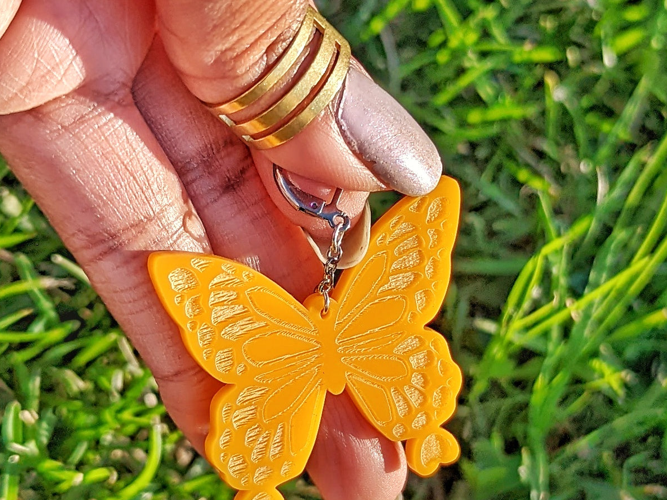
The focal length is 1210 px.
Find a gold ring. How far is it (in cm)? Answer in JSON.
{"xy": [301, 90], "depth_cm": 17.5}
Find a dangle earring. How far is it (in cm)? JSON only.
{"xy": [322, 346], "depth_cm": 19.1}
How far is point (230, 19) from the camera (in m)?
0.17
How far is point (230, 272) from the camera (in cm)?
18.4
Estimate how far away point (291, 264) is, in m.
0.20
